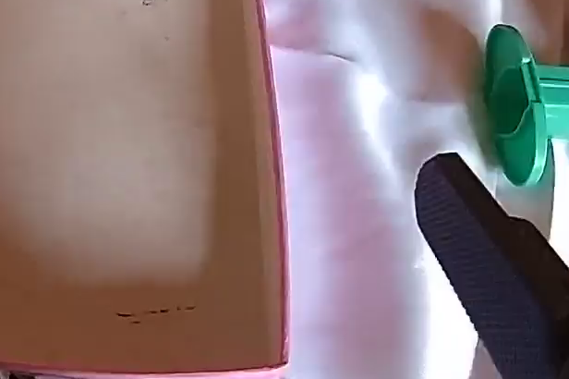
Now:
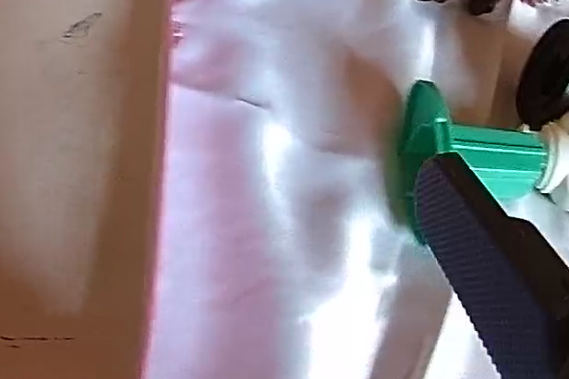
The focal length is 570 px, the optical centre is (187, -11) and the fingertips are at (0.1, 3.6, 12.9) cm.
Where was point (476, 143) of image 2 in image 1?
[557, 81]
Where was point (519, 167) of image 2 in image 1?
out of view
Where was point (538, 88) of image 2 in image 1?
out of view
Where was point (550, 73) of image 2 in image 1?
out of view
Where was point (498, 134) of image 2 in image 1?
out of view
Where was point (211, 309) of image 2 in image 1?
[330, 261]
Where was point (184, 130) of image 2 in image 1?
[281, 88]
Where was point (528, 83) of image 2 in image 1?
out of view
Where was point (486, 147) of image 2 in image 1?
[566, 84]
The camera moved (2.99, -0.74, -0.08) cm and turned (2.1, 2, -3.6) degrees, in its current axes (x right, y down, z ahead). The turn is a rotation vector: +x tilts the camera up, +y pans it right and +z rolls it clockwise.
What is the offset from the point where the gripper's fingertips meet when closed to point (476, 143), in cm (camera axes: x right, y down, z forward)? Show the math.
In image 1: (557, 81)
Lens distortion: too large to triangulate
Depth ≈ 21.1 cm
Right of the camera ≈ 12.2 cm
Down from the camera ≈ 6.5 cm
Offset = (right, down, depth) - fingertips = (12.2, 6.5, 21.1) - (0.1, 3.6, 12.9) = (12.1, 2.9, 8.2) cm
Would the fingertips close on that exact spot? no
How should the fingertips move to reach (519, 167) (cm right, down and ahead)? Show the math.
In image 1: out of view, so can't triangulate
Depth ≈ 20.8 cm
Right of the camera ≈ 14.4 cm
Down from the camera ≈ 7.7 cm
Offset = (right, down, depth) - fingertips = (14.4, 7.7, 20.8) - (0.1, 3.6, 12.9) = (14.3, 4.1, 7.9) cm
Would the fingertips close on that exact spot? no
